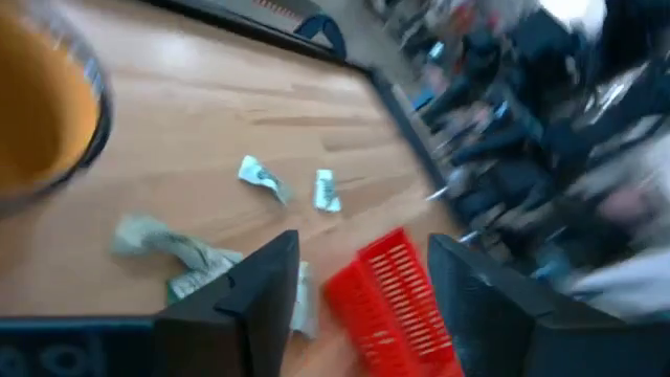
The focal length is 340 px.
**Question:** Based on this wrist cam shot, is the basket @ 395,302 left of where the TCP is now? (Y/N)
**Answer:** N.

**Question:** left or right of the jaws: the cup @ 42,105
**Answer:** Left, as far as I can tell.

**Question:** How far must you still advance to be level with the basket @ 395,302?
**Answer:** Around 21.8 cm to go.

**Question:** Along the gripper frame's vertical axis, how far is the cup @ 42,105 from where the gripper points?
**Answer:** Shift 4.1 cm up.

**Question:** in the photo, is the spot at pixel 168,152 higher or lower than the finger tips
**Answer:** The spot at pixel 168,152 is higher in the photo.

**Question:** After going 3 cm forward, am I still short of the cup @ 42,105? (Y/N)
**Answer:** Y.

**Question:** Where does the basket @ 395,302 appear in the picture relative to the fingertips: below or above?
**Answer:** In the picture, the basket @ 395,302 is below the fingertips.

